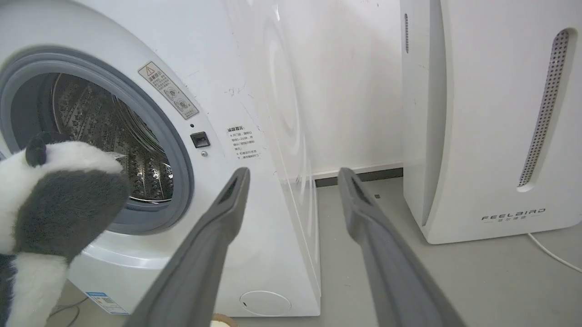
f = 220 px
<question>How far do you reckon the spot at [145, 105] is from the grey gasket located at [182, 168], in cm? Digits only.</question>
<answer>10.2</answer>
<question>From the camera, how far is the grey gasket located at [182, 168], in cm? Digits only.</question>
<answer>34.7</answer>
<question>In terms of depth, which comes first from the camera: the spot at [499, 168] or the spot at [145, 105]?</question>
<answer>spot at [145, 105]</answer>
